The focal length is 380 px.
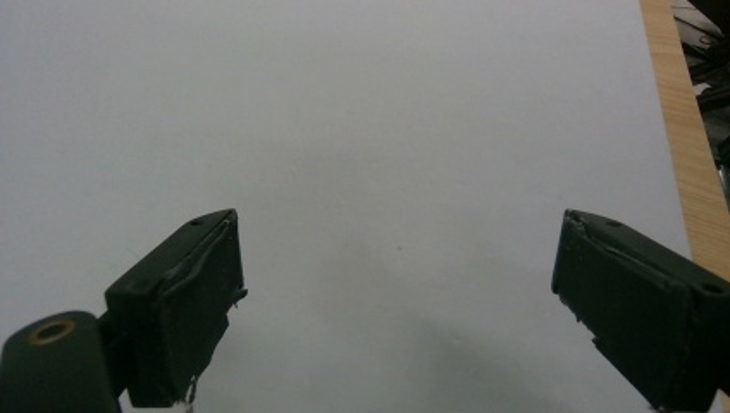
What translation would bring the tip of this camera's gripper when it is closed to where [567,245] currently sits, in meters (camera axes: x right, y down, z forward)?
(0.039, 0.003, -0.024)

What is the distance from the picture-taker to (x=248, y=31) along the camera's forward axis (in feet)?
0.760

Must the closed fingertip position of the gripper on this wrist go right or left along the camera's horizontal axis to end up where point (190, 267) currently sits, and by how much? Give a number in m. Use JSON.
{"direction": "left", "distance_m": 0.042}

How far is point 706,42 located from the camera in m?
1.327

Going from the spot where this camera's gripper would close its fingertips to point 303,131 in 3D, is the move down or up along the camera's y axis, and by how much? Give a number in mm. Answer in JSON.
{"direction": "up", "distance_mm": 44}

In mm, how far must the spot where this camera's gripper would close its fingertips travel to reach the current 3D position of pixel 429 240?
52

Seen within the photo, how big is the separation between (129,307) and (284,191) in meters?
0.110

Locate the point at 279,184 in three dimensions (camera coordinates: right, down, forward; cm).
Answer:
(-3.8, -1.0, 17.0)

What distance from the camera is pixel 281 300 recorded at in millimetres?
141

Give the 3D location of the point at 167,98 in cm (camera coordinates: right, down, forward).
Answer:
(-10.3, -5.6, 19.4)

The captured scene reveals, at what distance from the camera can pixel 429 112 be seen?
20.2 centimetres

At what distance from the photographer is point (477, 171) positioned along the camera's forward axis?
182mm

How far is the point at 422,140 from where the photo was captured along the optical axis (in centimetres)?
19.1

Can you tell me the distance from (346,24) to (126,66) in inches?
5.21

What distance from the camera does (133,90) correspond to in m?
0.196

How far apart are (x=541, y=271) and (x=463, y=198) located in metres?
0.045

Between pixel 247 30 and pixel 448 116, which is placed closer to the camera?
pixel 448 116

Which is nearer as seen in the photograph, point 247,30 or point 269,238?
point 269,238

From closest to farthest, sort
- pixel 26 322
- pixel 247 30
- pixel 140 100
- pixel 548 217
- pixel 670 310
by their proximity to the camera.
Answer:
pixel 670 310 < pixel 26 322 < pixel 548 217 < pixel 140 100 < pixel 247 30

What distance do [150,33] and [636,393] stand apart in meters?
0.298

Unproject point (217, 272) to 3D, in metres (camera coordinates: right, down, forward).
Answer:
(-0.031, 0.014, 0.080)

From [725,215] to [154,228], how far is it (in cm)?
27.8

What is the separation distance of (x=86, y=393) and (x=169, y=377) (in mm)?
17

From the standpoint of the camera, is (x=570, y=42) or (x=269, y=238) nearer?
(x=269, y=238)

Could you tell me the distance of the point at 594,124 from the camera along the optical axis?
20.5 centimetres

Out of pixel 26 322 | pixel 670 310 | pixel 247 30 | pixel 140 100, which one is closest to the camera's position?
pixel 670 310

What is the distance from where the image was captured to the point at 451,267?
0.154 metres
